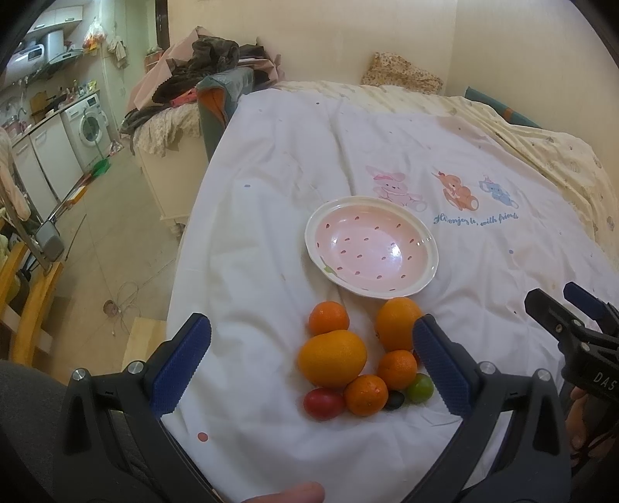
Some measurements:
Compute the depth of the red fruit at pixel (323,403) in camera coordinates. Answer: 0.179 m
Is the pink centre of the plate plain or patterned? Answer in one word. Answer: Patterned
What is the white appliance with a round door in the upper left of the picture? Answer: It is a front-loading washing machine.
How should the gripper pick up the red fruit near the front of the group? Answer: Close the jaws gently around its sides and stop once it is held, so it isn't bruised.
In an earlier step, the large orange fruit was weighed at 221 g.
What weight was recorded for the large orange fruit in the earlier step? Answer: 221 g
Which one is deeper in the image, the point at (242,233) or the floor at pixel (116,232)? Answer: the floor at pixel (116,232)
